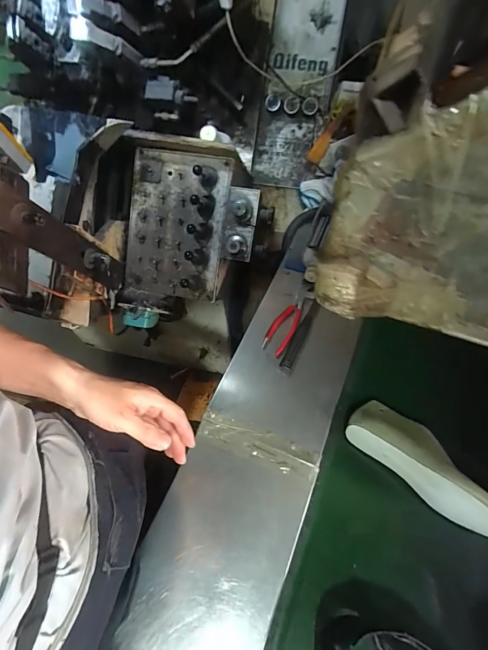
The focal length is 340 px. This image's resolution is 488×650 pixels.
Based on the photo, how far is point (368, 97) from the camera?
19.3 cm

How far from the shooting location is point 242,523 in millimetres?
552

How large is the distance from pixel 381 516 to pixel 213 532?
278mm

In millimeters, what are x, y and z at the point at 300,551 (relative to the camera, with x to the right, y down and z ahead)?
(91, 366, 557)

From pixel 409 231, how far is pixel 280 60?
1034 millimetres

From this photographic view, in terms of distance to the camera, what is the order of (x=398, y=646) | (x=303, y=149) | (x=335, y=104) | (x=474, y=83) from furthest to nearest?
1. (x=335, y=104)
2. (x=303, y=149)
3. (x=398, y=646)
4. (x=474, y=83)

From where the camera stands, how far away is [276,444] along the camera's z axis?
612mm

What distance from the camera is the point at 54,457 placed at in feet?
1.18

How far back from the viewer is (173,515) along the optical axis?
1.863ft

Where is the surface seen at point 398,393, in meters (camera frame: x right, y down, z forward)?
(0.391, 0.172, 0.871)

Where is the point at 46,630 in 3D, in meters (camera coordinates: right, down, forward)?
(-0.174, 0.270, 0.304)

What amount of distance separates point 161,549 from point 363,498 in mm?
342

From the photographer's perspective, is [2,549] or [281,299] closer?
[2,549]

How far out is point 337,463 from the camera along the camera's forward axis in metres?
0.62

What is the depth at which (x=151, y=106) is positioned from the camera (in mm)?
795

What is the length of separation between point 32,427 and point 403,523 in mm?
567

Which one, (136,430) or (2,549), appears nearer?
(2,549)

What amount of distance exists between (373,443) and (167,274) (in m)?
0.60

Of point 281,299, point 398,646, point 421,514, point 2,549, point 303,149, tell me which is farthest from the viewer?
point 303,149

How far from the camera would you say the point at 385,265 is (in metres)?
0.27

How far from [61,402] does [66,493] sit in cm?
9.9

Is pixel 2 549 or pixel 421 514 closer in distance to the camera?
pixel 2 549

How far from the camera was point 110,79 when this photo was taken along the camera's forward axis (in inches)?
30.11
